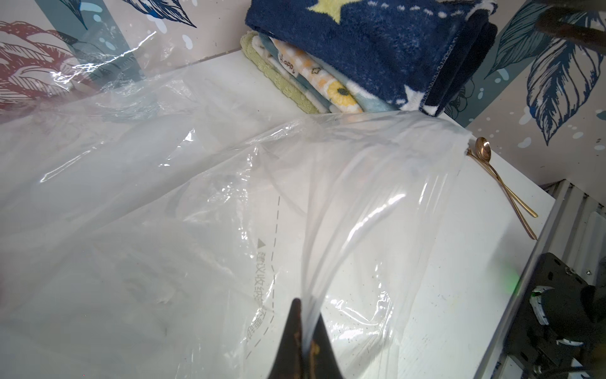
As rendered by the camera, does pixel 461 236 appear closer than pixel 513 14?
Yes

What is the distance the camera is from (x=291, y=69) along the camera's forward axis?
0.406m

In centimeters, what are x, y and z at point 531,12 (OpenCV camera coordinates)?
(43.4, -30.6, 40.0)

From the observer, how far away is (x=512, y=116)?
0.494m

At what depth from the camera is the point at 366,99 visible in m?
0.313

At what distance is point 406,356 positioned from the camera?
0.271 meters

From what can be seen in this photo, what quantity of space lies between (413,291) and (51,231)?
1.626ft

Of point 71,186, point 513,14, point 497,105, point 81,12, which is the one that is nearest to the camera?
point 71,186

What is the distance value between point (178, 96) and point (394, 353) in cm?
52.6

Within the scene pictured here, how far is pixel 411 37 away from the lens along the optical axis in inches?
11.02

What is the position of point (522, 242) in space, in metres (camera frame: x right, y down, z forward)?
(0.397, 0.096, 0.381)

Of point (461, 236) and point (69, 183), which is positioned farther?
point (461, 236)

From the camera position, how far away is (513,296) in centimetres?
33.2

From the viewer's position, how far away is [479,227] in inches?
15.03

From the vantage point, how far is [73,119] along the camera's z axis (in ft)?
1.156

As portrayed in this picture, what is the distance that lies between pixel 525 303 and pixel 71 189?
26.97 inches

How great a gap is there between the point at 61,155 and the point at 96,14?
233 millimetres

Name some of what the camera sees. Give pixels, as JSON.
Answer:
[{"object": "bag", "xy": [197, 213]}]
